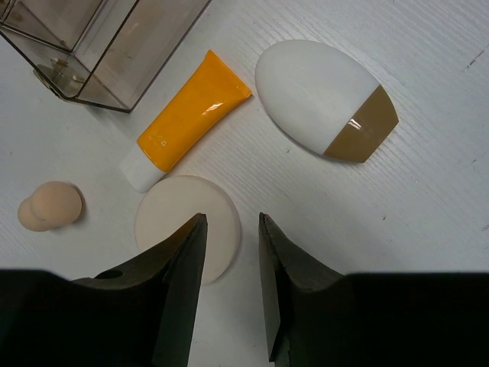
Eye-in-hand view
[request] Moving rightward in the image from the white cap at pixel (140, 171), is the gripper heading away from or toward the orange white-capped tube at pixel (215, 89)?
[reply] toward
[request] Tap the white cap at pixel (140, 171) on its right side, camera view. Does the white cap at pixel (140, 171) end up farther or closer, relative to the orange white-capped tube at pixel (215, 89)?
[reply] farther
